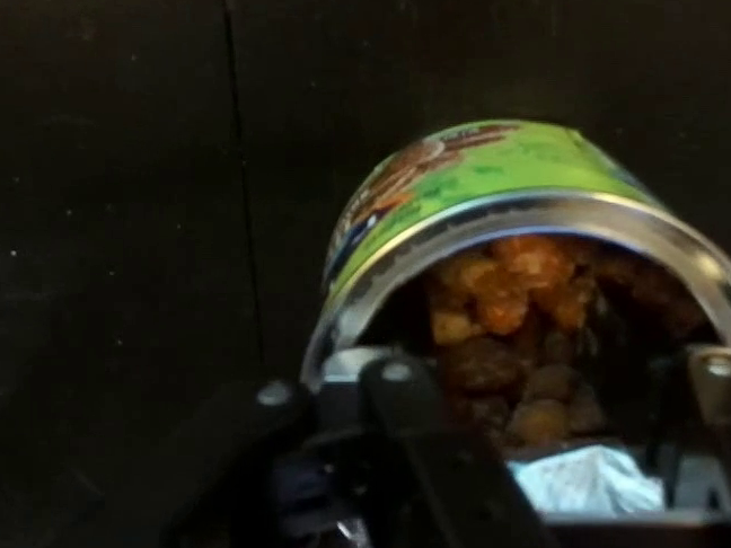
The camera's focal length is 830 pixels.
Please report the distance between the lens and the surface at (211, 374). Approx. 0.222 m.
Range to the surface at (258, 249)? Approx. 0.208 m.
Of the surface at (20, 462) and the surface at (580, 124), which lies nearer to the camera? The surface at (580, 124).
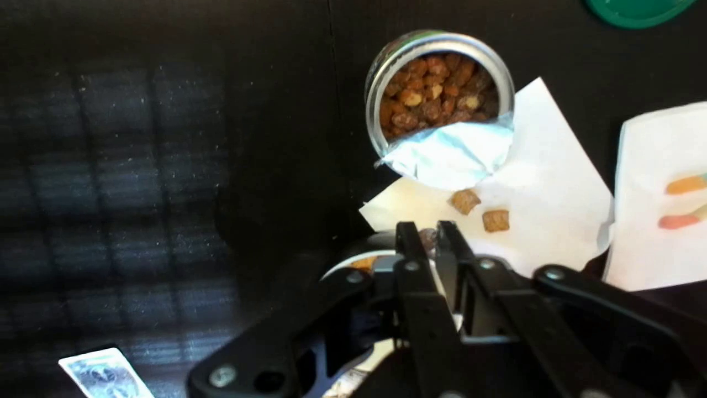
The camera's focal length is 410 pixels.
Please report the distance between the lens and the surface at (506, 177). Approx. 0.319 m.
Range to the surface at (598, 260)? Approx. 0.354 m.
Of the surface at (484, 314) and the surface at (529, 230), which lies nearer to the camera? The surface at (484, 314).
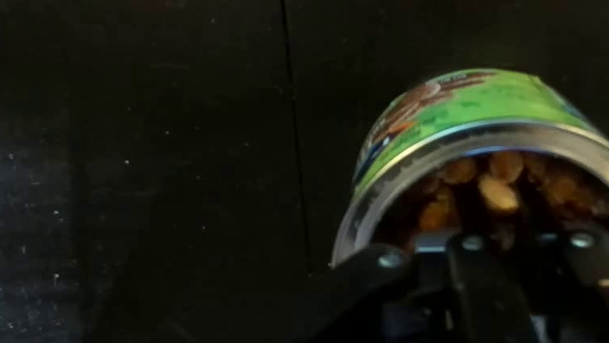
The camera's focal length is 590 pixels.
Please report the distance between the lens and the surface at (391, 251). Approx. 0.120 m.
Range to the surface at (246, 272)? Approx. 0.227 m.
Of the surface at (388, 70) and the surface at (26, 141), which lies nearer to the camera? The surface at (388, 70).
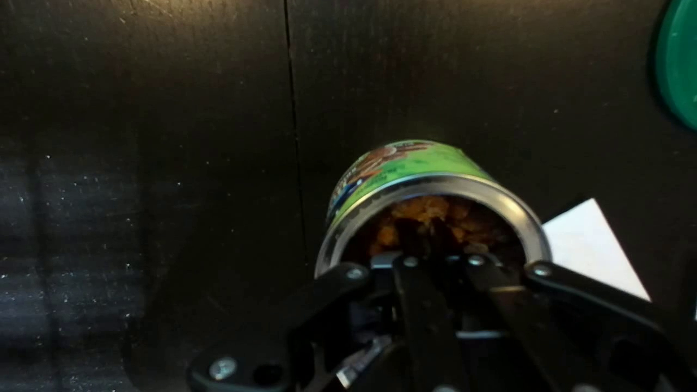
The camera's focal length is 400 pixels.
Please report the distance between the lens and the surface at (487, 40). Approx. 0.176 m.
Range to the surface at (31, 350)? Approx. 0.235 m.
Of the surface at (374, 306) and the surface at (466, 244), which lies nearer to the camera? The surface at (374, 306).
